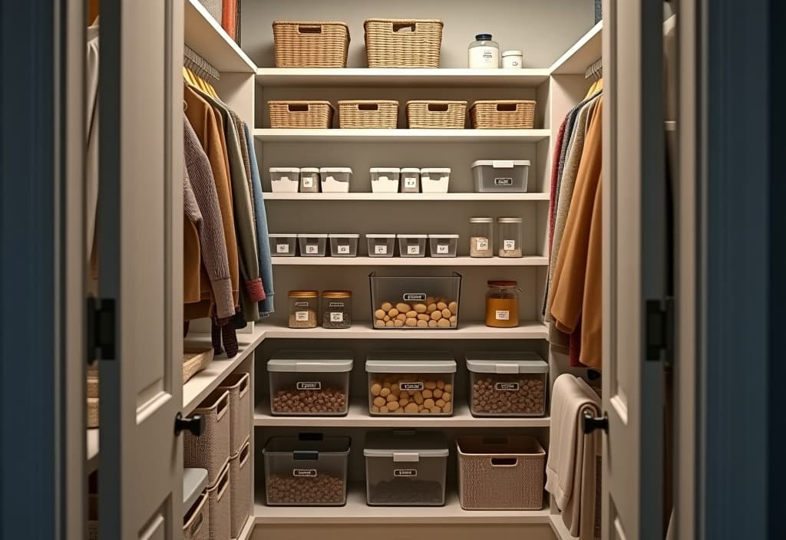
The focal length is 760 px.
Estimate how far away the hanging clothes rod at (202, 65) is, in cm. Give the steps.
Endpoints: (184, 51), (219, 78)
Physical size ~ 17.1 cm
Size in the image = sqrt((219 - 184)**2 + (78 - 51)**2) = 44 px
Distance = focal length * physical size / size in the image = 760 * 17.1 / 44 = 295.4 cm
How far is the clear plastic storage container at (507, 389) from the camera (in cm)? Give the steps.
Endpoints: (468, 384), (548, 384)
Physical size ~ 34.8 cm
Size in the image = 548 - 468 = 80 px
Distance = focal length * physical size / size in the image = 760 * 34.8 / 80 = 330.6 cm
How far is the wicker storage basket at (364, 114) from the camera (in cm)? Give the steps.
Endpoints: (338, 114), (398, 114)
Physical size ~ 26.7 cm
Size in the image = 398 - 338 = 60 px
Distance = focal length * physical size / size in the image = 760 * 26.7 / 60 = 338.2 cm
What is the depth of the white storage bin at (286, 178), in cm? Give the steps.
Endpoints: (270, 179), (299, 179)
Physical size ~ 13.1 cm
Size in the image = 299 - 270 = 29 px
Distance = focal length * physical size / size in the image = 760 * 13.1 / 29 = 343.3 cm
